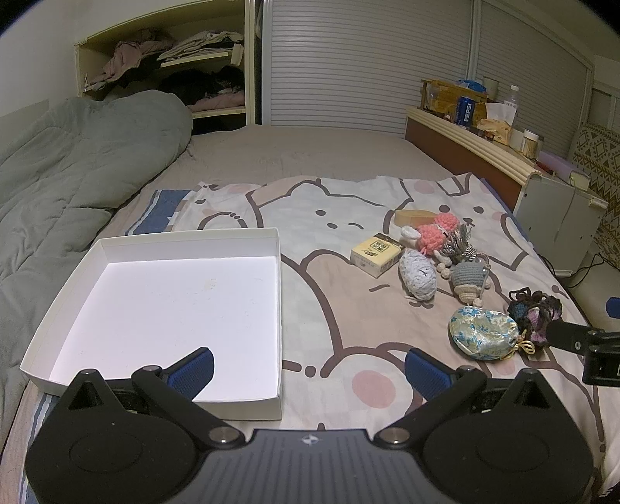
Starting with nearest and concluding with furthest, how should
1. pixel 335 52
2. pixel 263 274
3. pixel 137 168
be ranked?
1. pixel 263 274
2. pixel 137 168
3. pixel 335 52

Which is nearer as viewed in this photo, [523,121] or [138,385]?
[138,385]

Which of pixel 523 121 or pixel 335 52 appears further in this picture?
pixel 523 121

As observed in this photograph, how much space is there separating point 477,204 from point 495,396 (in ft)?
1.969

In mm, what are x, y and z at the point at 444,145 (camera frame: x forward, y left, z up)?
(775, -429, 442)

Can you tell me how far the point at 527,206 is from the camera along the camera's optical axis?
48.3cm

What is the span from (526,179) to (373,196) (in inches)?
13.57

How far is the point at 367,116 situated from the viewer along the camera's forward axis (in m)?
1.072

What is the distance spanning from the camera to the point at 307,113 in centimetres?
106.3

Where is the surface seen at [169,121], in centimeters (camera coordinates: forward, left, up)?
(82.1, 49.3, 57.3)

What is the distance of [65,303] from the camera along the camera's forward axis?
0.302m

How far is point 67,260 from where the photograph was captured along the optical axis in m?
0.389

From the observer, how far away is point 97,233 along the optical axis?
1.658ft

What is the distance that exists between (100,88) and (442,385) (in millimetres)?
1503

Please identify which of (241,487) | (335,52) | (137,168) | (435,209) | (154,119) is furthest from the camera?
(335,52)

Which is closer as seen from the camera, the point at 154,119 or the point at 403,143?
the point at 154,119

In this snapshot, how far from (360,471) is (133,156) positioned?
0.877 meters

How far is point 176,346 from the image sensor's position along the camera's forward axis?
1.010 ft

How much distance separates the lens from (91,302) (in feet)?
1.144

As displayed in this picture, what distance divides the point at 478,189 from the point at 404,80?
2.438ft

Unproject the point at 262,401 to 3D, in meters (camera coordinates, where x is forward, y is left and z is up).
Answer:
(0.223, 0.039, -0.097)

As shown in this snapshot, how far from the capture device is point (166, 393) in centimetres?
7.6

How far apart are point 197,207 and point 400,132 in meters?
0.990
